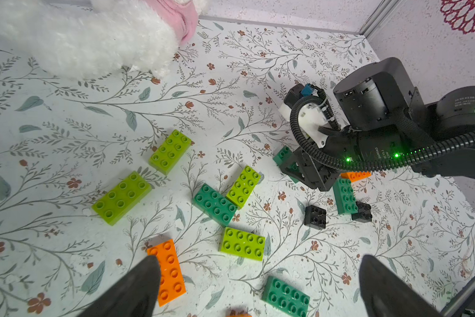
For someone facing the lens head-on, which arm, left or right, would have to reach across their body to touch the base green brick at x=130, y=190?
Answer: left
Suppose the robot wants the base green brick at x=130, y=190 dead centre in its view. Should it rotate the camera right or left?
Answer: left
